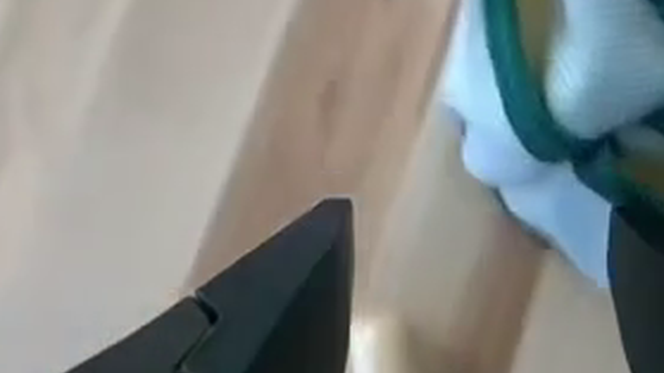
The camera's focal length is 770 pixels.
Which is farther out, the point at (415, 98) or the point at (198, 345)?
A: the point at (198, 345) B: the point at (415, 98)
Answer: B
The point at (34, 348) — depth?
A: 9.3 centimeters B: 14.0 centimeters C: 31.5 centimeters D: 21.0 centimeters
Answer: D
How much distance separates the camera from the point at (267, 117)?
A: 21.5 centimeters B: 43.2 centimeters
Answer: A
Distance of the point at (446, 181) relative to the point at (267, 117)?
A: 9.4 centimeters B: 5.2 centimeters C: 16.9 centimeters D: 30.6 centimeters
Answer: B
